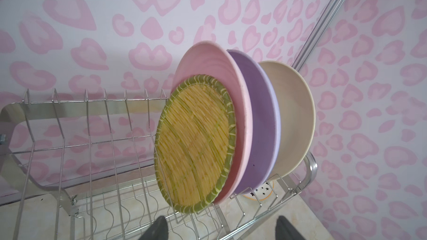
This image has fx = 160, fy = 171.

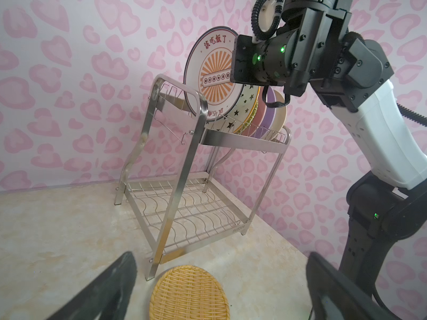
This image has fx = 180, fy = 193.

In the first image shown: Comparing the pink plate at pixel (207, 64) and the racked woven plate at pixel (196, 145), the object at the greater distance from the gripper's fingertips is the pink plate.
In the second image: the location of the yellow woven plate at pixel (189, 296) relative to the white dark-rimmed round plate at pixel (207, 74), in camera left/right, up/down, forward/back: 3.8 cm to the left, 50.2 cm down and 4.8 cm back
